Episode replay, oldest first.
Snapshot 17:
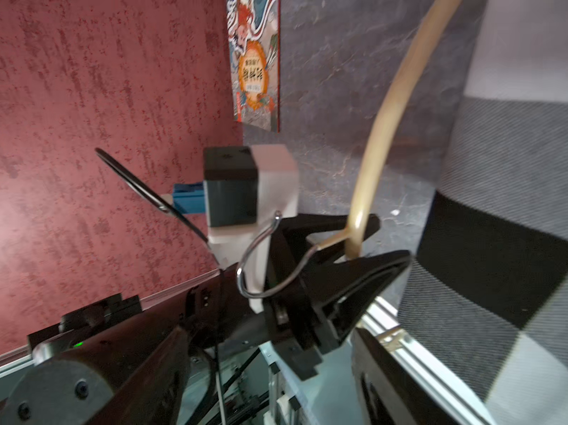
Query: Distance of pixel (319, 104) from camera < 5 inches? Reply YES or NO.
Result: NO
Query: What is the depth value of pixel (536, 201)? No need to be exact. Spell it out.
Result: Seven inches
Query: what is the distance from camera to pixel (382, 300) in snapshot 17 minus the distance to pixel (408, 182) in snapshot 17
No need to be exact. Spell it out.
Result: Three inches
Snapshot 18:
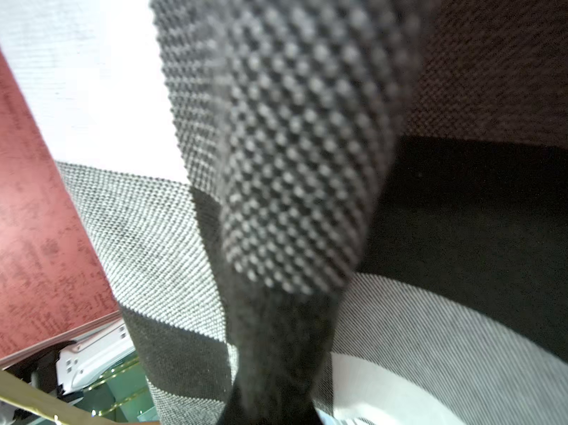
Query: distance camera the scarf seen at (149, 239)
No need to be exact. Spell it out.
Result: Four inches
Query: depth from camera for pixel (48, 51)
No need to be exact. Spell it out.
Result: Three inches
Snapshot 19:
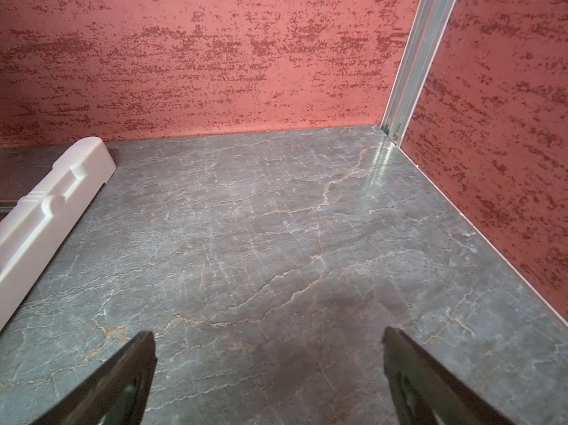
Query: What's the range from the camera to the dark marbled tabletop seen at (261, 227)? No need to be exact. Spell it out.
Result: Eleven inches
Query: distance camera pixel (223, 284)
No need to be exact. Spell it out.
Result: Nine inches
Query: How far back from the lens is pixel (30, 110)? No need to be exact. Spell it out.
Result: Thirteen inches
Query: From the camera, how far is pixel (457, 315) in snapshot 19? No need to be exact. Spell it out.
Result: Eight inches
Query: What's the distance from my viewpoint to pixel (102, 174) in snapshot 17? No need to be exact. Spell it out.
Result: Nineteen inches
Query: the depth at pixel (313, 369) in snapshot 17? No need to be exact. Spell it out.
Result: Six inches
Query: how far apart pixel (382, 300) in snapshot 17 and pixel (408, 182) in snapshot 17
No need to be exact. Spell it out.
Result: Six inches
